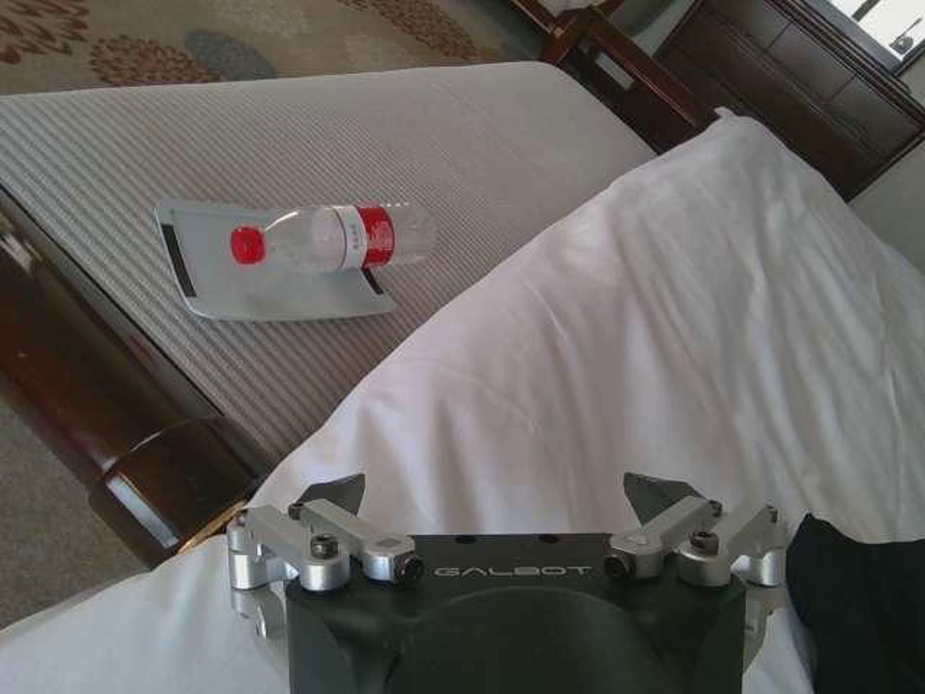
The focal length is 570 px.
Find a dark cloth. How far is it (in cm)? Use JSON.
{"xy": [856, 593], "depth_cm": 34.3}
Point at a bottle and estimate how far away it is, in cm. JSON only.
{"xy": [325, 237], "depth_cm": 53.4}
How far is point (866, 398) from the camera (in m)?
0.623
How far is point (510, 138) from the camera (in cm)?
102.6
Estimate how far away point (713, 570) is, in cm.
12.5
